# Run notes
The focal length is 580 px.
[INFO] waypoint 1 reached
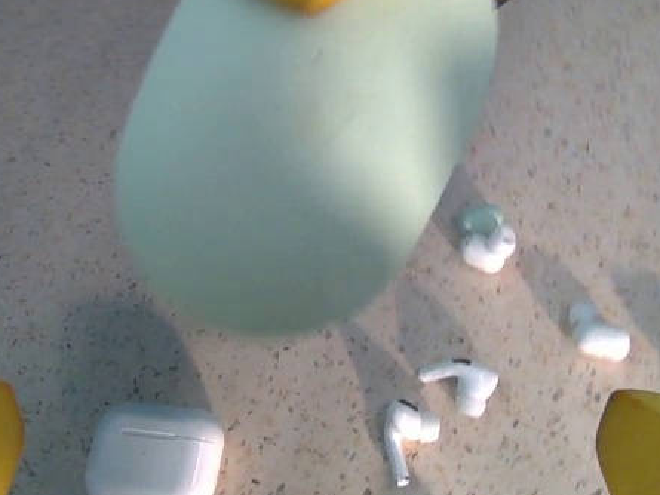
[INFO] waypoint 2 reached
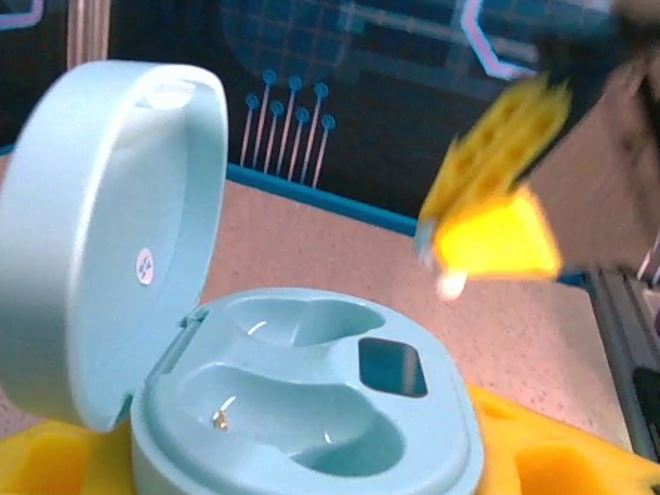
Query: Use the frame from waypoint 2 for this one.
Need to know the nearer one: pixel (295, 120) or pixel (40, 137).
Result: Pixel (40, 137).
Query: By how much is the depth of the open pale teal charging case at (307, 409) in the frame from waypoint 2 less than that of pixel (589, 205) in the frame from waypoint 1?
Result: 21.9 cm.
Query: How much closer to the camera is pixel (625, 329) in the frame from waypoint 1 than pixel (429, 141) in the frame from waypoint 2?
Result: 48.1 cm.
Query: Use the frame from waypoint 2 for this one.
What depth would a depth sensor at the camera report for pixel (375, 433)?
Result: About 6.5 cm.
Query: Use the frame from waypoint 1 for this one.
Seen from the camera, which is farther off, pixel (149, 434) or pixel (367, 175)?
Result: Pixel (149, 434).
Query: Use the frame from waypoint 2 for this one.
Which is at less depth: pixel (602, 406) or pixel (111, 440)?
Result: Pixel (111, 440).
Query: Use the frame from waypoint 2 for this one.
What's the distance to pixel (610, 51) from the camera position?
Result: About 18.1 cm.
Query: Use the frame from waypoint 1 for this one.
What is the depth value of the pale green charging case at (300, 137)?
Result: About 6.8 cm.
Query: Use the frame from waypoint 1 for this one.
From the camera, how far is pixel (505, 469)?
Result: About 23.9 cm.
